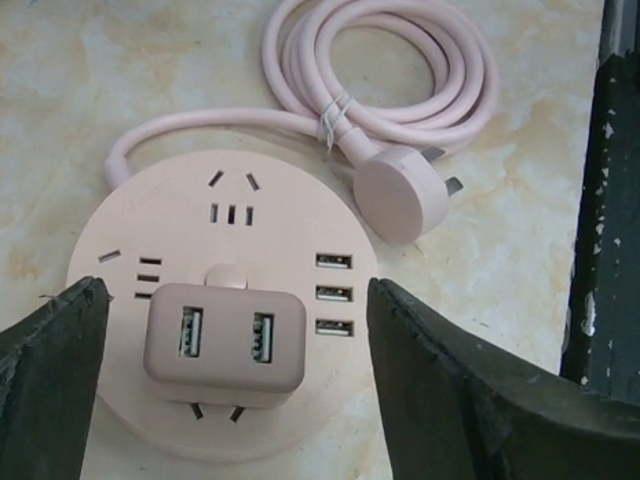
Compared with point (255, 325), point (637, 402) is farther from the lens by 8.9 centimetres.
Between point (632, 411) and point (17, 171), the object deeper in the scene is point (17, 171).
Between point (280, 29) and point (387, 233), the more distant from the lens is point (280, 29).
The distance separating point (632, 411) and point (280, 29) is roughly 24.1 centimetres.
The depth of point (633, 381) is 24.4 centimetres.
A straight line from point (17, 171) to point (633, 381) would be 25.7 centimetres long.
